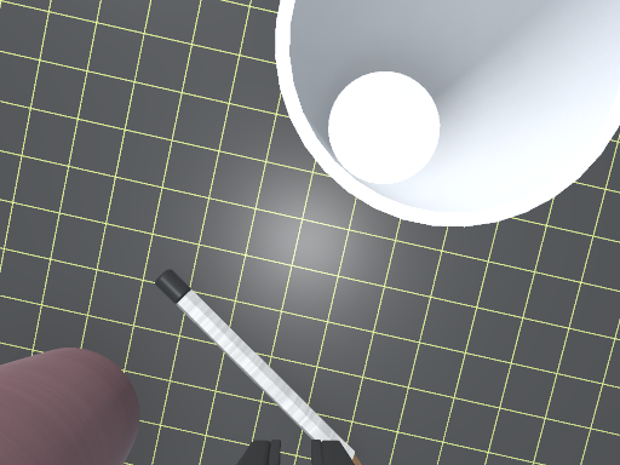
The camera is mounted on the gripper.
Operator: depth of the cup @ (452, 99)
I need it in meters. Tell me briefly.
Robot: 0.168 meters from the camera.
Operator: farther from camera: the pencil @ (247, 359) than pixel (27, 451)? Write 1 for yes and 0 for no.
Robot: 1
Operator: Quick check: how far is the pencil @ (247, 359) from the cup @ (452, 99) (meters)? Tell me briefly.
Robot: 0.134 meters or so.
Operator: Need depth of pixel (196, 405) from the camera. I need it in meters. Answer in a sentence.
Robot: The depth is 0.195 meters.
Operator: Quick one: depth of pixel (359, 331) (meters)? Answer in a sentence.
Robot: It's about 0.192 meters away.
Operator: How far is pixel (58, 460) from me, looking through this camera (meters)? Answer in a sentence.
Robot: It's 0.125 meters away.
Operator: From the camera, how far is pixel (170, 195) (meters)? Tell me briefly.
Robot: About 0.190 meters.
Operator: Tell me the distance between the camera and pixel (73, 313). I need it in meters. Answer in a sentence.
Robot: Its depth is about 0.193 meters.
